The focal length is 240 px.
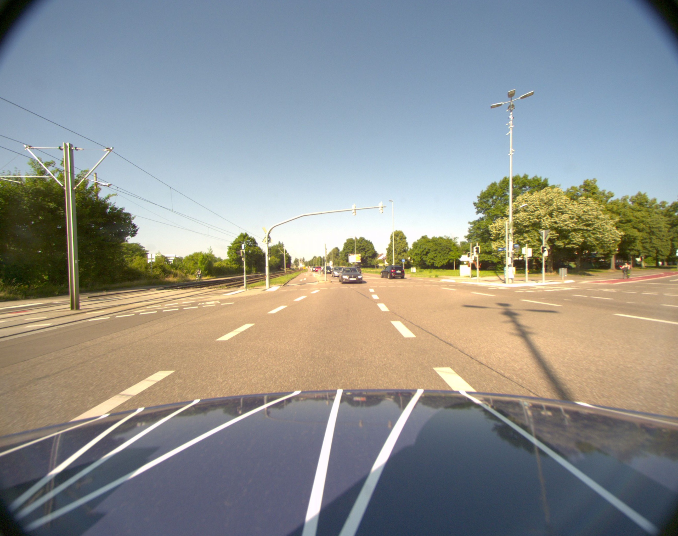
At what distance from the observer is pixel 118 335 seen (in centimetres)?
658

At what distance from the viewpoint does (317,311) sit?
8818mm

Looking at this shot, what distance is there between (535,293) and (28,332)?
2146 centimetres

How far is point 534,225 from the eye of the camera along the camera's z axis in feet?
105

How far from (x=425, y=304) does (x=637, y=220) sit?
182 feet

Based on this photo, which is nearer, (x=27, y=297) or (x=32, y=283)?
(x=27, y=297)

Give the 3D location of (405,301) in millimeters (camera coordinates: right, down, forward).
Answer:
(2915, 1389, 10592)

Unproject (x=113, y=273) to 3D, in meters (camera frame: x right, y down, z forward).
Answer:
(-23.13, 0.32, 24.31)

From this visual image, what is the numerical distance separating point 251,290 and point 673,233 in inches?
2875

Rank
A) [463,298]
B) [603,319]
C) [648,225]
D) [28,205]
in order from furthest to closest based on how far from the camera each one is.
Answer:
[648,225], [28,205], [463,298], [603,319]

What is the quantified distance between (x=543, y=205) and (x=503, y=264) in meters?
26.1

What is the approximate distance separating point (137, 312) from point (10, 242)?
15422 millimetres

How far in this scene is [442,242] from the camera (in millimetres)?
68553

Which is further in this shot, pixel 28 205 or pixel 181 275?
pixel 181 275

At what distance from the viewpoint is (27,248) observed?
17.2 metres

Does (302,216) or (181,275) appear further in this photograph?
(181,275)

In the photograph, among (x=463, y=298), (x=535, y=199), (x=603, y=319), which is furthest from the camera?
(x=535, y=199)

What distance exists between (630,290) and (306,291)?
19937 millimetres

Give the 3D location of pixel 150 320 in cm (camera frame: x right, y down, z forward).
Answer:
(-660, 174, 826)

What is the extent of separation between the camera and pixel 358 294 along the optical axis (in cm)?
1368

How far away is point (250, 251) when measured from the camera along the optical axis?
2734 inches

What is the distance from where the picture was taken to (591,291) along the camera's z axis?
1419 cm

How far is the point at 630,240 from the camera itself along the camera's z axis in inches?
1586
